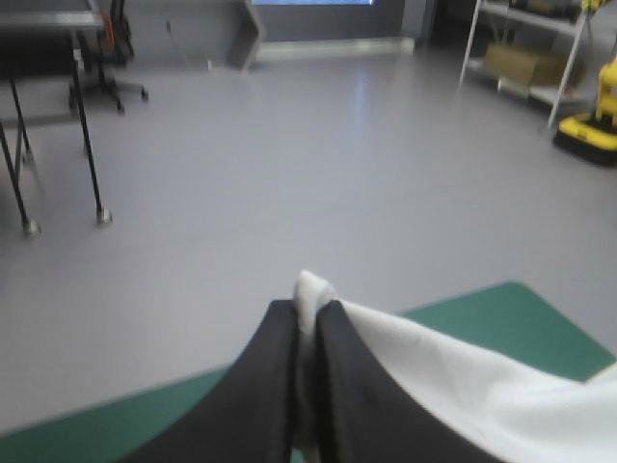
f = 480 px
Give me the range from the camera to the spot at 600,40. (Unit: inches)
Close to 128.5 inches.

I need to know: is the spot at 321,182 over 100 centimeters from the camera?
yes

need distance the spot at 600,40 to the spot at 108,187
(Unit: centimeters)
330.6 centimeters or so.

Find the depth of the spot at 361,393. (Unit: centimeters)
Its depth is about 7.6 centimeters.

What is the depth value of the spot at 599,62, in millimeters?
I'd say 3306 millimeters.

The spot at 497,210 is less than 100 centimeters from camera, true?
no

